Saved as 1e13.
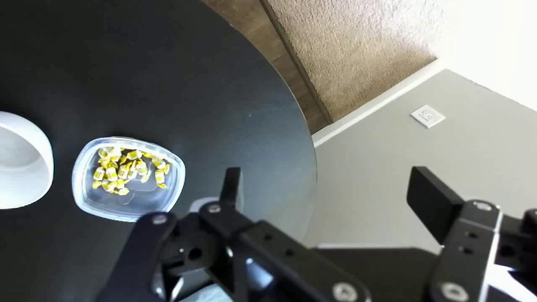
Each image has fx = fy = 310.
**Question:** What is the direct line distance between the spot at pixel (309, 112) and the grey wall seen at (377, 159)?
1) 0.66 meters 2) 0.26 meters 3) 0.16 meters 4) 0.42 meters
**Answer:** 4

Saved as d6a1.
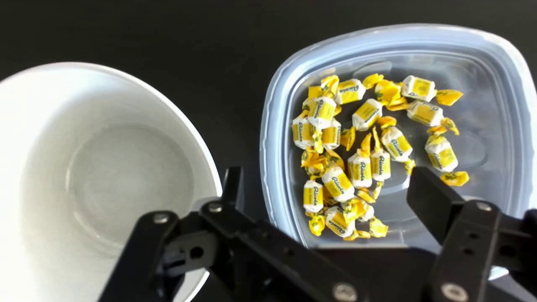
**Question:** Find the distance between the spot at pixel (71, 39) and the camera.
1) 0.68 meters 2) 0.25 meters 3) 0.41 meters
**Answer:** 2

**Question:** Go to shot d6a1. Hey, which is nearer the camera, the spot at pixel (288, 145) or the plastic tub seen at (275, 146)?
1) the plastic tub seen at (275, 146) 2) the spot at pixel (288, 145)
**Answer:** 1

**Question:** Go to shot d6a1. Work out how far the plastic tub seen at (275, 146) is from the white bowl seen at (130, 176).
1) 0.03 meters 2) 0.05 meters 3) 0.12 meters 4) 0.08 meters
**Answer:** 3

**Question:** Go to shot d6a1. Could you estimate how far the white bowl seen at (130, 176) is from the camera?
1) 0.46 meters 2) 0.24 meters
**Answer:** 2

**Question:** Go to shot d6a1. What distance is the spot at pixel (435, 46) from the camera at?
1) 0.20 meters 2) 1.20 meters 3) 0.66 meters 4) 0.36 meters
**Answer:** 1

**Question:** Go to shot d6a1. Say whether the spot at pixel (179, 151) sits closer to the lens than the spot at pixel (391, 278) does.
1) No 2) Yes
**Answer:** 1

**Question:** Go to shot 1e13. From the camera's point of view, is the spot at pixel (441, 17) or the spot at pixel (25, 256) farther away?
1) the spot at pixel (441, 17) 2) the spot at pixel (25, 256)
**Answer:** 1

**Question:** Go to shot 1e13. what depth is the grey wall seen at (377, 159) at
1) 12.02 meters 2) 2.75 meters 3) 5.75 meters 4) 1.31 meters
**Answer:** 4

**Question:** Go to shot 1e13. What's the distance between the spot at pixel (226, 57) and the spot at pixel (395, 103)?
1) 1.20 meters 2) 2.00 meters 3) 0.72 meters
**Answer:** 1

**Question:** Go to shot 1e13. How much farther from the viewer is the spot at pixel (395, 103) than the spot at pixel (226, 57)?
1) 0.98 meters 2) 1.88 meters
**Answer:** 1

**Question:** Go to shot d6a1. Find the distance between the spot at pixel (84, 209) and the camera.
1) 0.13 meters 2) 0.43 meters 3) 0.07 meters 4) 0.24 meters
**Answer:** 4

